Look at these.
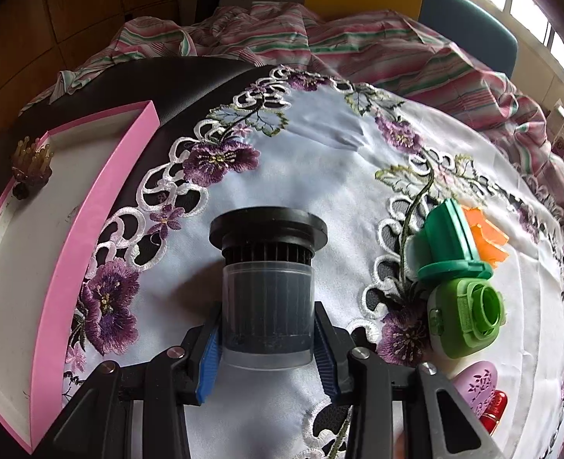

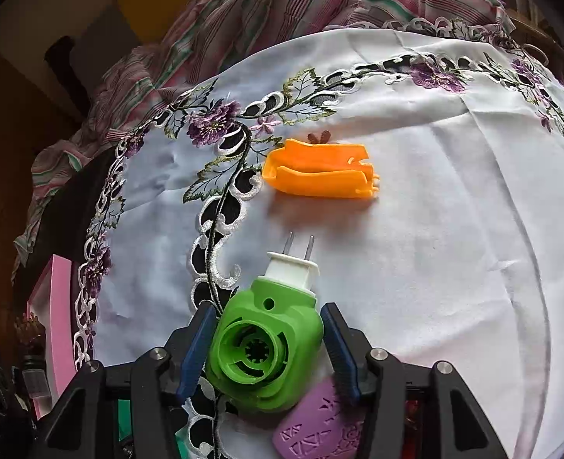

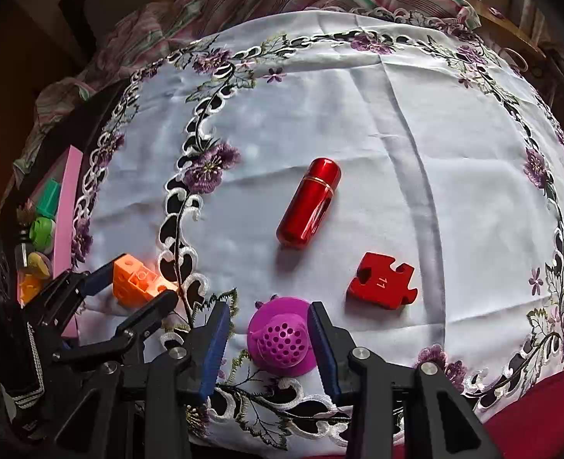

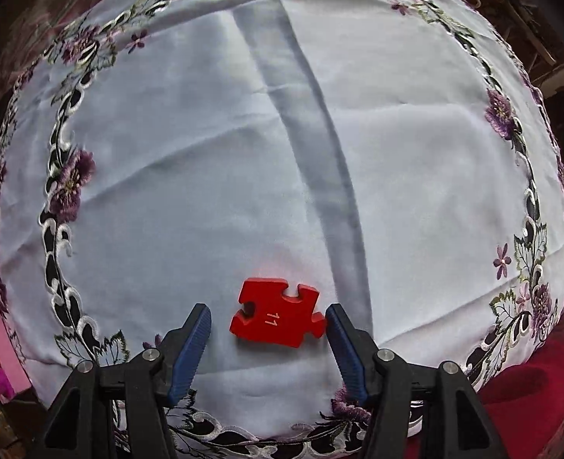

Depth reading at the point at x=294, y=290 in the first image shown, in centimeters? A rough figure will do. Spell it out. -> ten centimetres
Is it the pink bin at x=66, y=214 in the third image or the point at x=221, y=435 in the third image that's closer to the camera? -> the point at x=221, y=435 in the third image
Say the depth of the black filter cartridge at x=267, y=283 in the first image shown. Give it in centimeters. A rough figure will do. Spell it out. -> nine centimetres
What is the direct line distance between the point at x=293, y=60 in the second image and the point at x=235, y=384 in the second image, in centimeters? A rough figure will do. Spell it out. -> twenty-nine centimetres
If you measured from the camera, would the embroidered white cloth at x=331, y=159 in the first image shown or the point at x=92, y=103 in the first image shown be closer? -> the embroidered white cloth at x=331, y=159 in the first image shown
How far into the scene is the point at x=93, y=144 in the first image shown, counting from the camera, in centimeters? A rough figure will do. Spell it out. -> nineteen centimetres
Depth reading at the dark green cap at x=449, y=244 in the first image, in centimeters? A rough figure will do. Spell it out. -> thirteen centimetres
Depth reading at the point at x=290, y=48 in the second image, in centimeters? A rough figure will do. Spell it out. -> twenty-two centimetres
